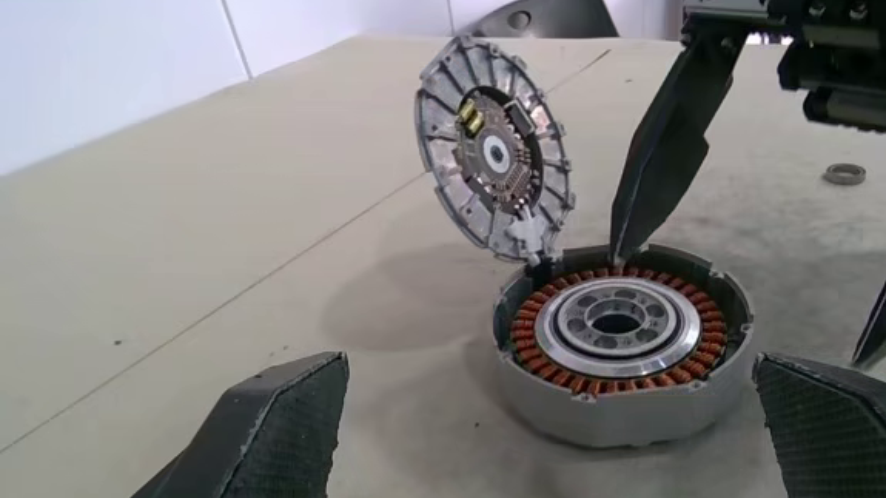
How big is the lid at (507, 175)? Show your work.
Physical size ~ 8.4 cm
Edges: (442, 50), (547, 251)
Size in pixels = sqrt((547 - 442)**2 + (251 - 50)**2) = 227 px
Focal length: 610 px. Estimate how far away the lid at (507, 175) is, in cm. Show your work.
Distance = focal length * physical size / size in pixels = 610 * 8.4 / 227 = 22.6 cm
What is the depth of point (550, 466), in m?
0.190
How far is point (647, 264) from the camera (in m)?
0.240
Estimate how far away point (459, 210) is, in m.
0.219
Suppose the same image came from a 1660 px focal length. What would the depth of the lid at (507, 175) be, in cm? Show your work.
Distance = focal length * physical size / size in pixels = 1660 * 8.4 / 227 = 61.4 cm
